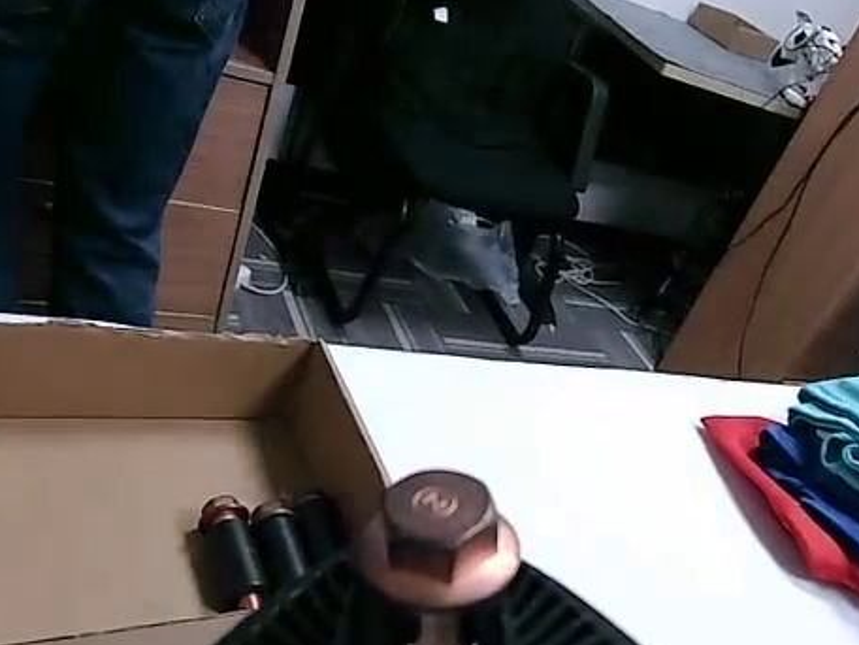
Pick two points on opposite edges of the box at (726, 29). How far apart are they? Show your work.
Real size ≈ 23.2 cm
Edge pixels: (694, 13), (772, 52)
Size in pixels = √((772 - 694)² + (52 - 13)²) = 87 px
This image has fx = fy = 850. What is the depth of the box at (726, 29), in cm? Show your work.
Distance = focal length × real size / size in pixels = 850 × 23.2 / 87 = 226.7 cm
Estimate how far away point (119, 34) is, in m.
0.826
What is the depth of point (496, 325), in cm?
211.3
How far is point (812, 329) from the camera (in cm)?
186.7
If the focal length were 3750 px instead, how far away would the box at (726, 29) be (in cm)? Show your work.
Distance = focal length × real size / size in pixels = 3750 × 23.2 / 87 = 1000.0 cm
